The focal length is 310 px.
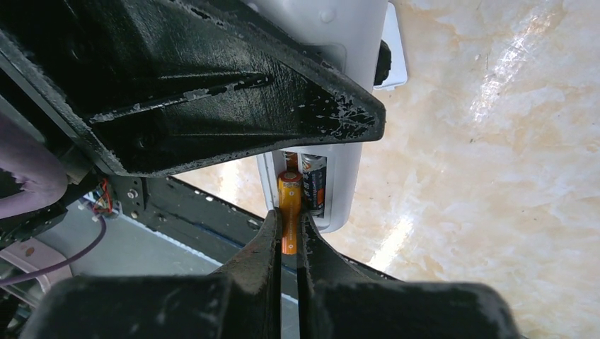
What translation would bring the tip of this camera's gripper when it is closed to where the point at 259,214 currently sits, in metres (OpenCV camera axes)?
(-0.046, 0.032, 0.226)

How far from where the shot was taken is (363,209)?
12.49 inches

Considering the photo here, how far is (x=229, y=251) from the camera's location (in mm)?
424

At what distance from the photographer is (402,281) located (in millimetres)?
350

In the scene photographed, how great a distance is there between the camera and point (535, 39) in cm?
19.7

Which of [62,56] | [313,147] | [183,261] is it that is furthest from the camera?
[183,261]

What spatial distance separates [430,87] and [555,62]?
0.253ft

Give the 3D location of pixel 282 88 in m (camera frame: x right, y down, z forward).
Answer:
(-0.005, -0.022, 0.079)

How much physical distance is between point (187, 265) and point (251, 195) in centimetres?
21.5

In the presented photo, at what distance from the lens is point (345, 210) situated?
14.5cm

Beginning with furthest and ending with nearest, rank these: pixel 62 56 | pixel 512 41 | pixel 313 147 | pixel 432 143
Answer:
pixel 432 143, pixel 512 41, pixel 313 147, pixel 62 56

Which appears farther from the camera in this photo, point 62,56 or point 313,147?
point 313,147

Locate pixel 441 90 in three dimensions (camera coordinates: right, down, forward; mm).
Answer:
(108, -62, 232)

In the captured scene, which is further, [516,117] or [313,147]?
[516,117]

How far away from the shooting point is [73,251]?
0.613 metres

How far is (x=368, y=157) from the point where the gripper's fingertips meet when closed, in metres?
0.154

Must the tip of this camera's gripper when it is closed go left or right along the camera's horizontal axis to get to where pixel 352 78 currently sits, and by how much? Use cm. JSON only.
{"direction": "right", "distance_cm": 1.9}

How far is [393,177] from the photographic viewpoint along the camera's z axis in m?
0.286

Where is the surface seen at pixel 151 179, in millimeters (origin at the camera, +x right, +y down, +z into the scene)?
(-199, 10, 408)

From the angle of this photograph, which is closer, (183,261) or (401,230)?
(401,230)

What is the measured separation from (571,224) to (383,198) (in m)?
0.154

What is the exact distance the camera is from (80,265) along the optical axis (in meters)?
0.636

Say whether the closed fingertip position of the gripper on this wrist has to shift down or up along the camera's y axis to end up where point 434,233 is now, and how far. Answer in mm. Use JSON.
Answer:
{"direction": "down", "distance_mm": 41}

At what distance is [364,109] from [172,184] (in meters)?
0.370

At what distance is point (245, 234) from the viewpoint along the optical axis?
1.317ft

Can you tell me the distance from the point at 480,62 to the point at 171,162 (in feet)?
0.718

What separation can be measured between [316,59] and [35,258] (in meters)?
0.784
